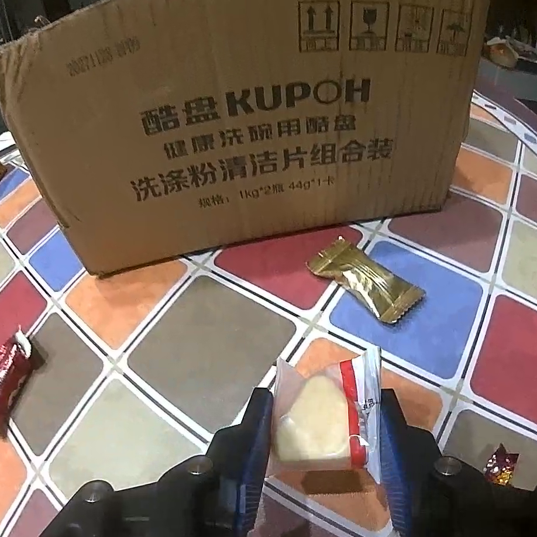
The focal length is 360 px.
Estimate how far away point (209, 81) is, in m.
0.122
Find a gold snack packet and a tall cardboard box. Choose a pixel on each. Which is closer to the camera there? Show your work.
Gold snack packet: pixel (367, 280), depth: about 18.0 cm
Tall cardboard box: pixel (245, 109), depth: about 13.7 cm
Depths: 13.7 < 18.0
Closer to the camera: tall cardboard box
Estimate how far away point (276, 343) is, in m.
0.171
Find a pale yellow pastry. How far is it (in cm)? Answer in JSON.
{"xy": [313, 425], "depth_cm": 11.3}
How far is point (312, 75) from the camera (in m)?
0.131
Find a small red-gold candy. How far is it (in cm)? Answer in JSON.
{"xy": [501, 464], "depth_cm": 11.9}
